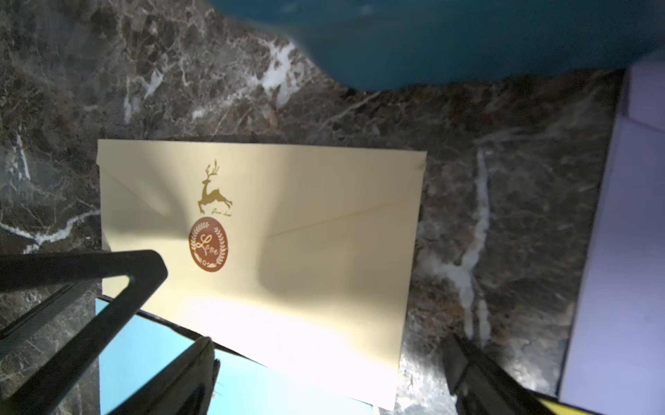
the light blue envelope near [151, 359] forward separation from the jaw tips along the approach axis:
1.7 inches
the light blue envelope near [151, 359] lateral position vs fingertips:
Left by 5.1 inches
